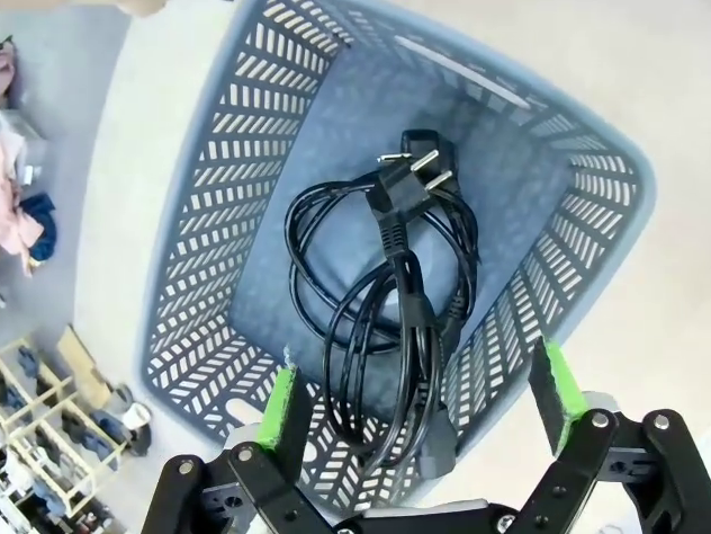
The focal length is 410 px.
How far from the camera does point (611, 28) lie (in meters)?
0.223

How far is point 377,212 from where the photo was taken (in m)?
0.242

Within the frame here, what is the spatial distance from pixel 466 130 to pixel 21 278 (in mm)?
2966

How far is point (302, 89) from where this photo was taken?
0.277 m

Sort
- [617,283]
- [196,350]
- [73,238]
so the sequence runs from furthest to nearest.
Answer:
[73,238]
[196,350]
[617,283]

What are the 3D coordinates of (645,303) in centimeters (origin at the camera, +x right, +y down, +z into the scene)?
(23.7, 2.9, 27.5)

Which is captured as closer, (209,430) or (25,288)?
(209,430)

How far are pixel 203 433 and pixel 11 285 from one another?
9.938 ft

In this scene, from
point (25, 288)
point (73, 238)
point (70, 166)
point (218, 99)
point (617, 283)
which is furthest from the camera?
point (25, 288)

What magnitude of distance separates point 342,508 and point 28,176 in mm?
2286

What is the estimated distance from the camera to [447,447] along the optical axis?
20.2cm

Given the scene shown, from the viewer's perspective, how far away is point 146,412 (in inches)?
78.54

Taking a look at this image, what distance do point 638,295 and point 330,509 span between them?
0.966 feet

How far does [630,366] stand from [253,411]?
0.327 m

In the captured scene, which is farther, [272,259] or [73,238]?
[73,238]

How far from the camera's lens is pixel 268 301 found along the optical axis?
371mm

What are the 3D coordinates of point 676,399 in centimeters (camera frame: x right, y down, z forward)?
(30.3, 12.4, 28.5)

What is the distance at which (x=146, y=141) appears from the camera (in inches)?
57.30

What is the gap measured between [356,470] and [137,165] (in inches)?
63.43

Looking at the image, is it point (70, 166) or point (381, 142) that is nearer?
point (381, 142)

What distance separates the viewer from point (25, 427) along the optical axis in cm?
184.9

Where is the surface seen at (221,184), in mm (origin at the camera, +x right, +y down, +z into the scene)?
(-90, -55, 259)

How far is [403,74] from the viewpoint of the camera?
278mm
